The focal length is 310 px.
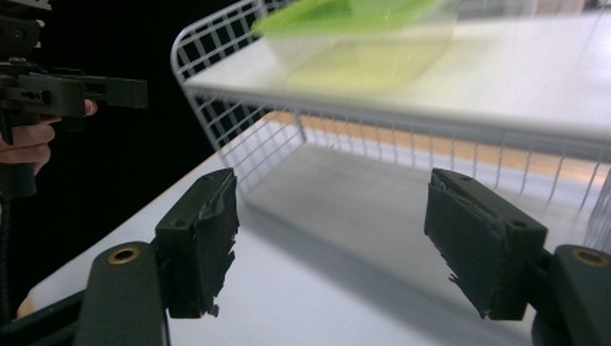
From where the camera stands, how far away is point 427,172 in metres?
0.41

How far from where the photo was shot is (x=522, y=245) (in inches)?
2.58

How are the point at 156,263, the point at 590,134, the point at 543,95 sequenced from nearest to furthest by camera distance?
the point at 156,263, the point at 590,134, the point at 543,95

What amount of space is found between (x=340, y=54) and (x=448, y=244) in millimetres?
203

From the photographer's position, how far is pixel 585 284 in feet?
0.18

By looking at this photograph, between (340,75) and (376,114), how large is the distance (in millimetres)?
60

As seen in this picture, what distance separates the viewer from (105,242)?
0.51 meters

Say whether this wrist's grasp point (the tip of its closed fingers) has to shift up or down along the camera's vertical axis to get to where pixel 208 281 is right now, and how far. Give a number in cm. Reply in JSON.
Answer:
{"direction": "down", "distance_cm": 2.1}

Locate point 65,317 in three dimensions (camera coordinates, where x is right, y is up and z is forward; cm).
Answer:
(-4.8, -2.9, 6.2)

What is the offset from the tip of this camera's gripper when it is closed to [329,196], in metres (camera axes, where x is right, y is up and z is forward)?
(0.025, -0.027, 0.319)

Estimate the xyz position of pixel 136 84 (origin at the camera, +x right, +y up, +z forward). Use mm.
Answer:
(-149, 78, 274)

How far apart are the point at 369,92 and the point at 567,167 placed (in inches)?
11.28

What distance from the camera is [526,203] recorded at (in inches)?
13.24

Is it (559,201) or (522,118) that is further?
(559,201)

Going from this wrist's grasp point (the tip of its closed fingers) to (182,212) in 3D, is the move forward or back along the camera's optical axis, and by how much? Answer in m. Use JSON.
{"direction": "back", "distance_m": 0.036}

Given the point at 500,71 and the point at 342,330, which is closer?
the point at 500,71

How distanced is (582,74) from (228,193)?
0.730 ft

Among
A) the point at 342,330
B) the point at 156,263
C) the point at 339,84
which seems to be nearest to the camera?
the point at 156,263

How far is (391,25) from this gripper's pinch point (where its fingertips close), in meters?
0.14

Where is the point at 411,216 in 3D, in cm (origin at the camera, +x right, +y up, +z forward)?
(12.4, -5.2, 36.5)

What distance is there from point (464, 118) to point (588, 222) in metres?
0.23

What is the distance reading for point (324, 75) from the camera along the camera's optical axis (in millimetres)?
271

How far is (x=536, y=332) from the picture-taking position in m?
0.06

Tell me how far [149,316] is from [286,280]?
0.33 meters

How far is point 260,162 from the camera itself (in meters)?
0.55

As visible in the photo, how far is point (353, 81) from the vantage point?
0.25 m
